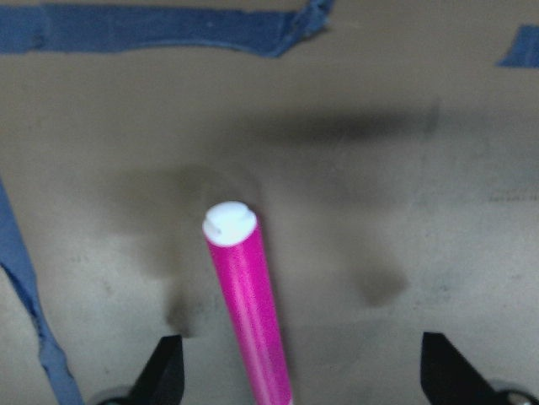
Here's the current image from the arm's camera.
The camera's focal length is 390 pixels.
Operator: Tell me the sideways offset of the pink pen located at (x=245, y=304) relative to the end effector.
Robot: I'd say 2.0 centimeters left.
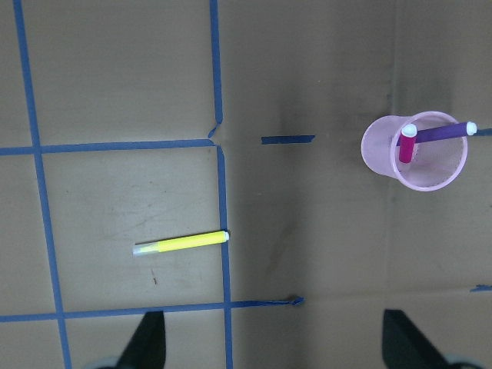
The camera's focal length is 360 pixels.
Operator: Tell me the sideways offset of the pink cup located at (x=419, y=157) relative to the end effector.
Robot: I'd say 22.2 centimeters right.
